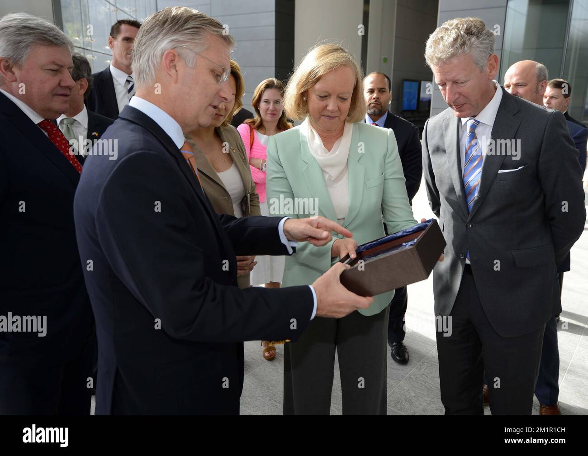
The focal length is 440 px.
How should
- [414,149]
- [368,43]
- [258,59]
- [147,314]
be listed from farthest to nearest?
[368,43] → [258,59] → [414,149] → [147,314]

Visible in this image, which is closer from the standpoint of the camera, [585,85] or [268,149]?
[268,149]

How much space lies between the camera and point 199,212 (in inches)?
47.5

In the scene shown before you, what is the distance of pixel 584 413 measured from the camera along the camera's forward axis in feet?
8.96

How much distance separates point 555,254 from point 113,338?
1897 millimetres

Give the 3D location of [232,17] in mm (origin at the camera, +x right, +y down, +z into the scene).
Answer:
(-1739, -5961, 12570)

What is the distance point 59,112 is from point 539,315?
2.21 metres

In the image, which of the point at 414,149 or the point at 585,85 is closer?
the point at 414,149

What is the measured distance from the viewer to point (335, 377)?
10.7ft

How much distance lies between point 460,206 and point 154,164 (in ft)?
4.65

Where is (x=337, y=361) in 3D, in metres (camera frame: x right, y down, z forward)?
(0.35, 1.08, 3.57)

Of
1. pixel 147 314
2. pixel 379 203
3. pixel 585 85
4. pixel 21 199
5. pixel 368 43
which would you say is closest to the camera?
pixel 147 314

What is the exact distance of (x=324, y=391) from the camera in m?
2.09

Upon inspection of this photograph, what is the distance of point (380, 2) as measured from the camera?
15562 millimetres

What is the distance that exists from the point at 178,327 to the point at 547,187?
1.56m

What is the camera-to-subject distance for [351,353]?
6.72 feet

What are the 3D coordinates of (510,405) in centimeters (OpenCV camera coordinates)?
(100, 82, 204)

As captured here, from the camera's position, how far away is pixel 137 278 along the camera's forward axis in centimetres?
108

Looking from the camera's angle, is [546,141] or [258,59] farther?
[258,59]

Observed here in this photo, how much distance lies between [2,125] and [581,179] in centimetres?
231

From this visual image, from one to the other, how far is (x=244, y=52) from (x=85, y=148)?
1117 cm

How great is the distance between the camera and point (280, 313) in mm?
1202

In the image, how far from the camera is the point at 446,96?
192cm
